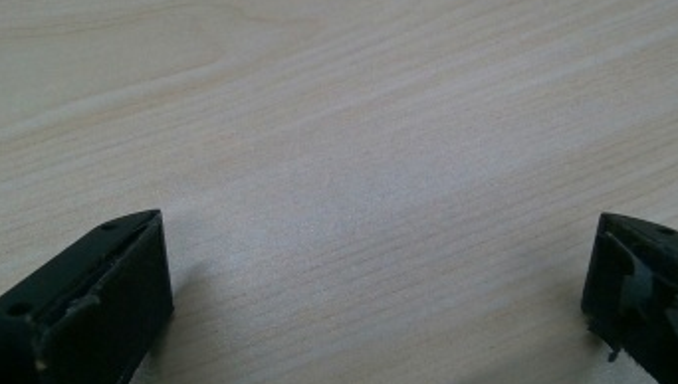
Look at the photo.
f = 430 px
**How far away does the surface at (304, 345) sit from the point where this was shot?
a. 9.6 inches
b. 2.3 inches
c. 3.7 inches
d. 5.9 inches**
c.

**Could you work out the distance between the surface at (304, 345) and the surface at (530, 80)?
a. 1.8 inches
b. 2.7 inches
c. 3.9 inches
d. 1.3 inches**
c.

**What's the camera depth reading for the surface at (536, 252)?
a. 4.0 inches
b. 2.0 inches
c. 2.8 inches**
a.

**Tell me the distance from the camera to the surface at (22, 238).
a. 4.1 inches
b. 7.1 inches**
a.

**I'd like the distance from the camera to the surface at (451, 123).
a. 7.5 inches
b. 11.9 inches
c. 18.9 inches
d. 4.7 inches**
d.

